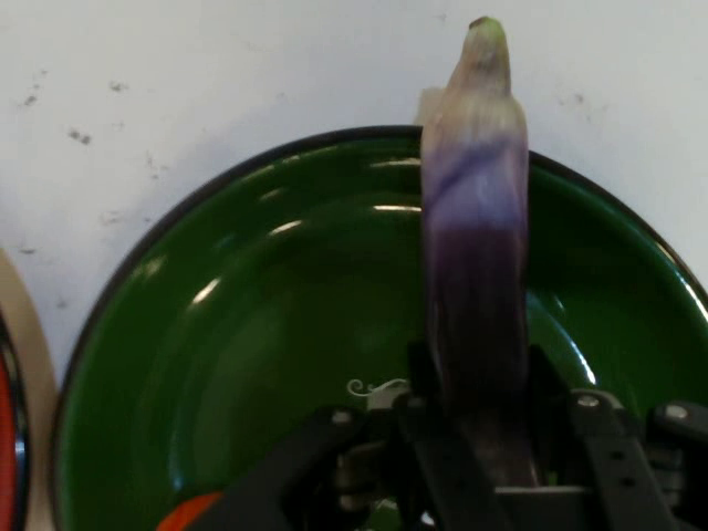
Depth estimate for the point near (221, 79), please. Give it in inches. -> 10.2 inches
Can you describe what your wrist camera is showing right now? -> A long purple object that looks like an eggplant is between my dark gripper fingers, above a glossy green round dish with a dark rim. The dish is on a white, scuffed surface, and a bit of something orange shows near its lower part. At the left edge there is part of a red item with a dark rim.
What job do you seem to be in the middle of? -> Moving an eggplant to or from a dish
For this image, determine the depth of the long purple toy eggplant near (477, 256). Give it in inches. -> 6.2 inches
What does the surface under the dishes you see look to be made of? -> Possibly painted or laminated board
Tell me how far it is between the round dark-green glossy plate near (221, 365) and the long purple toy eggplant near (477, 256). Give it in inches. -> 4.9 inches
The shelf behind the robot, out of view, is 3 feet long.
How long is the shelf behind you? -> 3 feet
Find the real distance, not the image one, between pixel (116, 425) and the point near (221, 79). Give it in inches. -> 5.3 inches
